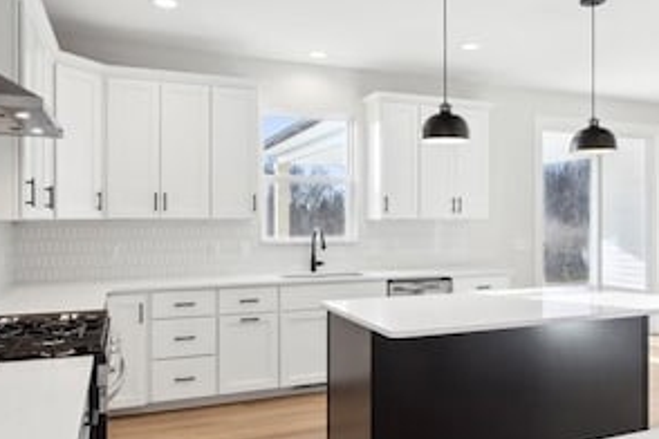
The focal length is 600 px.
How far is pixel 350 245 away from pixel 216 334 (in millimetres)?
1600

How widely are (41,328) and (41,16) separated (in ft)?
6.06

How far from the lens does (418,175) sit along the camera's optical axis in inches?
205

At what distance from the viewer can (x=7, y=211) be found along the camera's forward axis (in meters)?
2.99

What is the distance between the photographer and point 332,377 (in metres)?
3.14

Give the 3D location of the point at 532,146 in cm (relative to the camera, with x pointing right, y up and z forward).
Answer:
(209, 72, 608)

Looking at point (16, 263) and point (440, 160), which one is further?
point (440, 160)

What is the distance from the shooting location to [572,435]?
107 inches

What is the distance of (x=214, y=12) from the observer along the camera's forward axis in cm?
403

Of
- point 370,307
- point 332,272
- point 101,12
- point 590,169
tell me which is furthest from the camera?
point 590,169

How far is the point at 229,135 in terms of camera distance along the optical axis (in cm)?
461

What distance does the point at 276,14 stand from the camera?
159 inches

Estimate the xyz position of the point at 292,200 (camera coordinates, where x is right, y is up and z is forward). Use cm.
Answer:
(-30, 14, 520)

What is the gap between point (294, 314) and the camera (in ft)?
14.5

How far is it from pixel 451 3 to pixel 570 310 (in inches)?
84.0

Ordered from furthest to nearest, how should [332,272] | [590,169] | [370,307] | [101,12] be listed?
[590,169]
[332,272]
[101,12]
[370,307]

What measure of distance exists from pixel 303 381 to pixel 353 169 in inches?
76.4

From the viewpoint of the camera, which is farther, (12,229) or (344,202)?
(344,202)

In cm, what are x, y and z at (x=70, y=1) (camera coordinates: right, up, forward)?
(-157, 132, 388)

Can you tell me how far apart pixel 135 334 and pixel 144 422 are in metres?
0.57

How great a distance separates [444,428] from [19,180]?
91.6 inches

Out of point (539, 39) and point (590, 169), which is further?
point (590, 169)

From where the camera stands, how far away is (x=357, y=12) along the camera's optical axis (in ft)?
13.1
